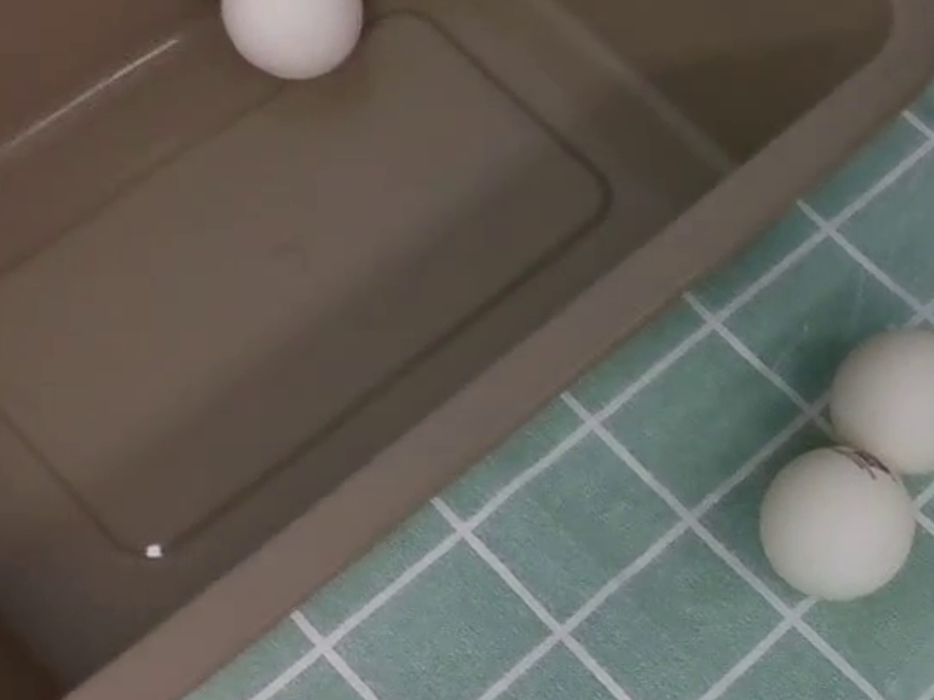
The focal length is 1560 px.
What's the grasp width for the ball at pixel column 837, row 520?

Roughly 0.037 m

